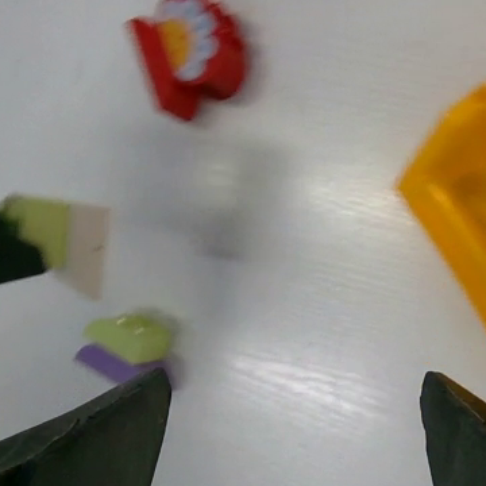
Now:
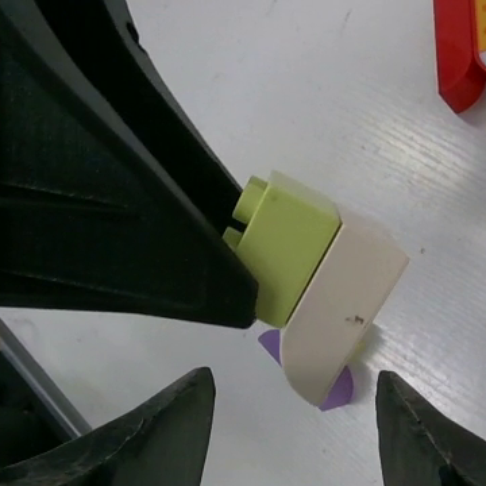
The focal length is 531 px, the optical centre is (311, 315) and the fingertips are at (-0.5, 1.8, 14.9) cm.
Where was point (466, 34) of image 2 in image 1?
[163, 58]
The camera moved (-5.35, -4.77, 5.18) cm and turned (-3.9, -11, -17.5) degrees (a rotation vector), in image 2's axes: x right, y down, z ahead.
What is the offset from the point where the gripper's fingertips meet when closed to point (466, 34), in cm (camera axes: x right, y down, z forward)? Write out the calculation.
Match in image 1: (163, 58)
Lens distortion: small
Without the rotation = (163, 58) rotated by (3.9, 11, 17.5) degrees = (353, 0)
Parallax in x = 353 - 466 = -113 px
Pixels from centre = 353 - 311 = 42 px
Depth = (focal length * move right - pixels from centre * move ahead) / parallax = (531 * (-5.35) - 42 * 5.18) / (-113) = (-2840.85 - 217.56) / (-113) = -3058.41 / (-113) = 27.1 cm
Right of the camera ≈ 8.0 cm
Down from the camera ≈ -14.5 cm
Offset = (right, down, depth) - fingertips = (8.0, -14.5, 27.1) - (-0.5, 1.8, 14.9) = (8.5, -16.3, 12.2) cm
Between the fingers? no
